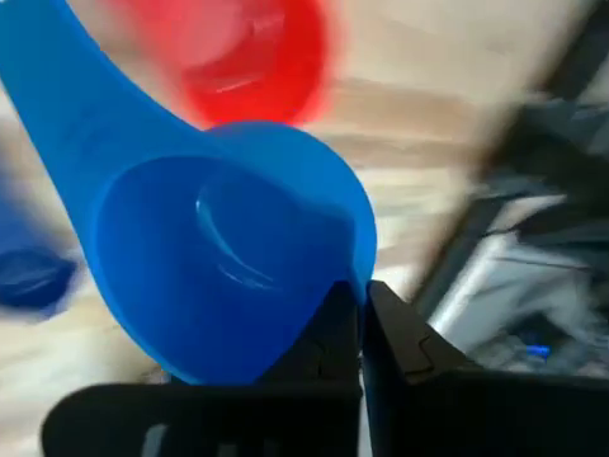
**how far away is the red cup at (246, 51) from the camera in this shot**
~23.4 cm

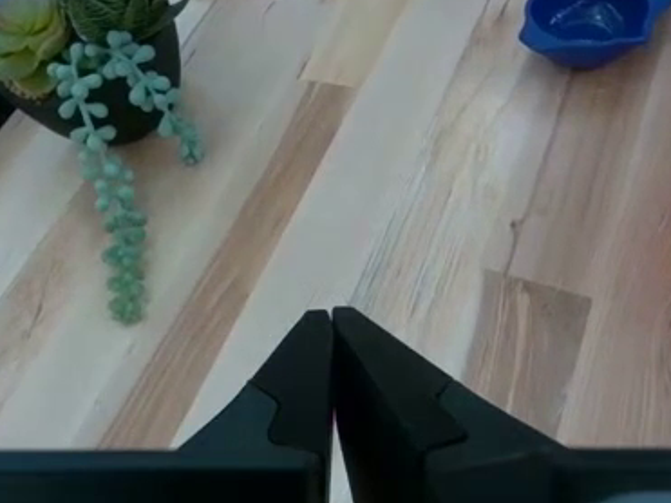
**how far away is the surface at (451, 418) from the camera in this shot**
~6.7 cm

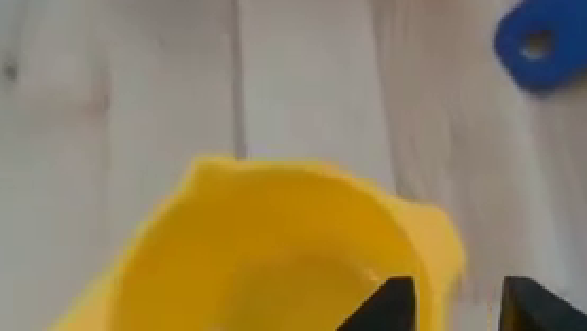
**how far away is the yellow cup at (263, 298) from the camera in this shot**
~19.2 cm

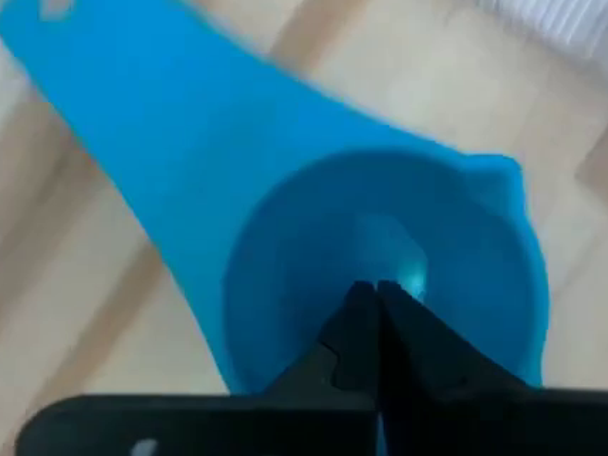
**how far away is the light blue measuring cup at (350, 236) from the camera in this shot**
~11.7 cm

